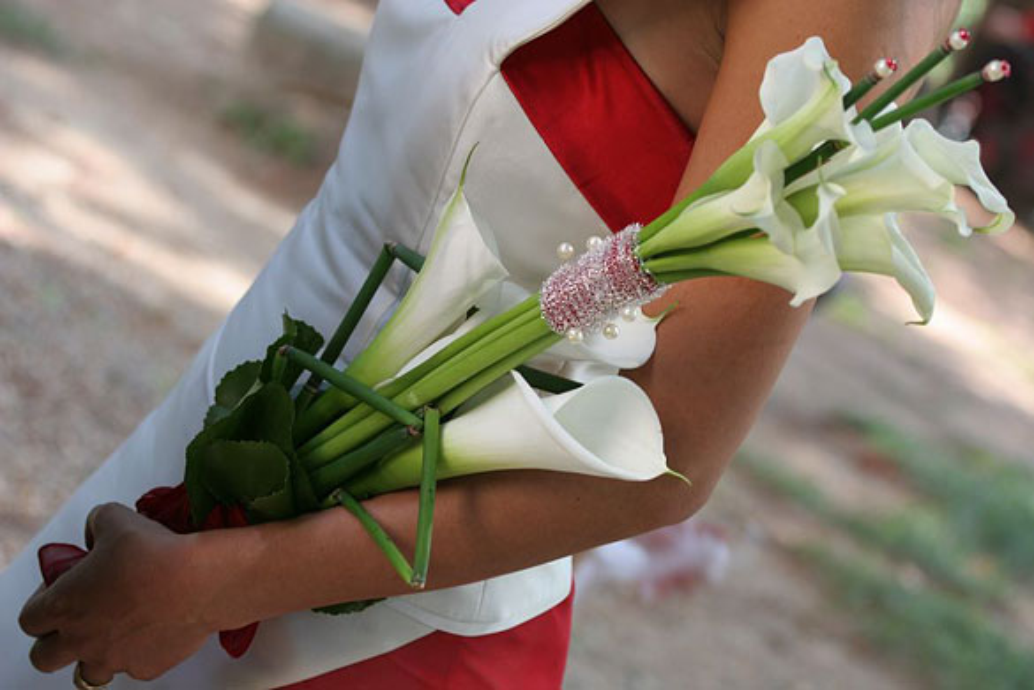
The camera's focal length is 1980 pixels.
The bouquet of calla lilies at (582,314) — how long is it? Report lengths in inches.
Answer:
about 21.4 inches
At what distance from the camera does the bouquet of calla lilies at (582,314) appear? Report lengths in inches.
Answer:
about 39.1 inches
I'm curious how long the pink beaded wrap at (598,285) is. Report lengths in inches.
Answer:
about 2.2 inches
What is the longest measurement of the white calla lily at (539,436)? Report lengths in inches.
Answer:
about 6.3 inches
